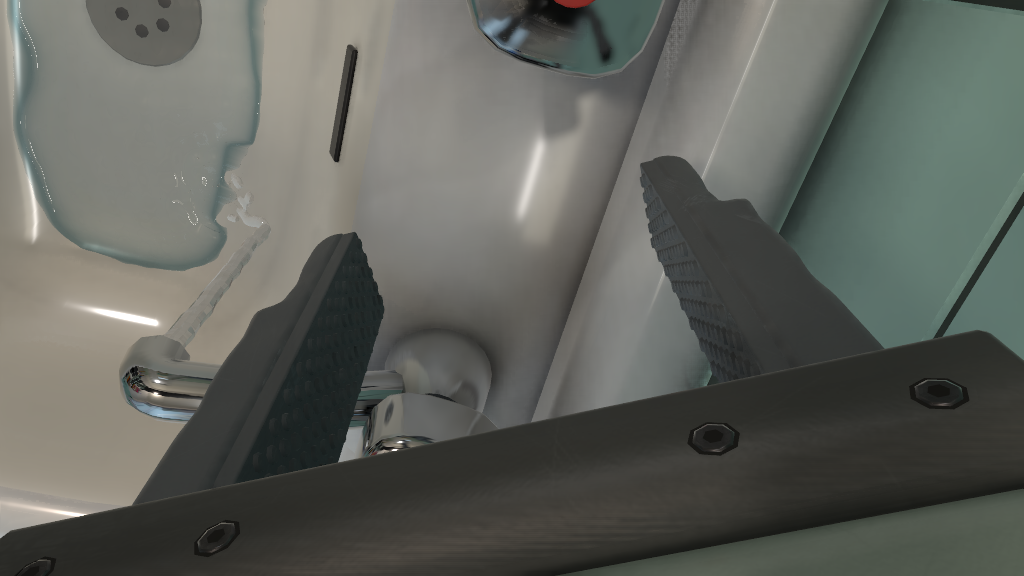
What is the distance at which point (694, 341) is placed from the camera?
254 mm

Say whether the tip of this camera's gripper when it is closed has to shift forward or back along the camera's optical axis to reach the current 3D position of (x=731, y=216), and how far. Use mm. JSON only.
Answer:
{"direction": "back", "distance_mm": 50}

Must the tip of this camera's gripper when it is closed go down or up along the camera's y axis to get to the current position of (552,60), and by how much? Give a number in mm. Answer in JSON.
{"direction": "up", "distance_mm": 45}

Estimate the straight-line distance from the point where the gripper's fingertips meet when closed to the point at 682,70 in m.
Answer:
0.089

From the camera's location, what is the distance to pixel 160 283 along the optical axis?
1.418 feet

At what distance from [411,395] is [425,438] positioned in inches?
0.88

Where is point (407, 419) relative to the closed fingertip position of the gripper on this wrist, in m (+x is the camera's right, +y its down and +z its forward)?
(-0.034, 0.058, 0.060)

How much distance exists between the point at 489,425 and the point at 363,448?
0.151 ft

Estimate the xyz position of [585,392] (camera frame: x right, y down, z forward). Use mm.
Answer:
(28, 39, 269)

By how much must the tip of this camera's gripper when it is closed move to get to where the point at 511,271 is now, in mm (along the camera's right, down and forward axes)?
(1, 6, 112)

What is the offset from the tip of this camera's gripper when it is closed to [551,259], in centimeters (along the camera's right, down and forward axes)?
(1.8, 0.1, 11.0)

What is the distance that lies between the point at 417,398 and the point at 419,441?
0.071 ft

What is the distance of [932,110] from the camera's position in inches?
7.32

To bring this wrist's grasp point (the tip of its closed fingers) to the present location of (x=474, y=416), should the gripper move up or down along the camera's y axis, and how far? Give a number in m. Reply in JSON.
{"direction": "down", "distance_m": 0.059}

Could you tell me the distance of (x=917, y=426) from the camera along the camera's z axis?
0.063 m

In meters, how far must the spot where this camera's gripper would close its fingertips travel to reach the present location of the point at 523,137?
0.098

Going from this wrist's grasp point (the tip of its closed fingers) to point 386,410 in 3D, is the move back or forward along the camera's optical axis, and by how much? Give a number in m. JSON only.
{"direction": "forward", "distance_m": 0.066}

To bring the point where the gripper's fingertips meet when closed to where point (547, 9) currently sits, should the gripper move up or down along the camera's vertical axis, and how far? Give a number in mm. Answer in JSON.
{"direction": "up", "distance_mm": 54}

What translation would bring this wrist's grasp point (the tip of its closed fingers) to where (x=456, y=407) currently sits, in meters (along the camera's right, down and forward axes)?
(-0.019, 0.056, 0.073)

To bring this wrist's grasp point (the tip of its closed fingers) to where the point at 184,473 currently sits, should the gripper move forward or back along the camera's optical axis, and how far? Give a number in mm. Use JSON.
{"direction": "back", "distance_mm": 82}
